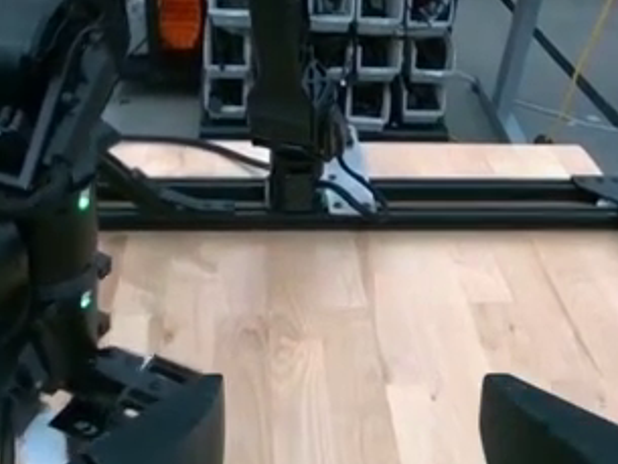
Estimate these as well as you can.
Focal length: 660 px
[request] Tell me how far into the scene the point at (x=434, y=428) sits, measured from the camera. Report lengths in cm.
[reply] About 49.6cm.
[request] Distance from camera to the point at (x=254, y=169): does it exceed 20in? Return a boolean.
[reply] True
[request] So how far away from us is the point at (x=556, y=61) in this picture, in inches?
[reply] About 130.4in.
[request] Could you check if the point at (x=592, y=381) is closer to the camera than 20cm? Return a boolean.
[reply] False
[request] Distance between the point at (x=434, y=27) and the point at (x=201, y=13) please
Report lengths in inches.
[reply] About 36.9in.
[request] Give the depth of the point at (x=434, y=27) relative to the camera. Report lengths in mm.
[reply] About 2243mm.
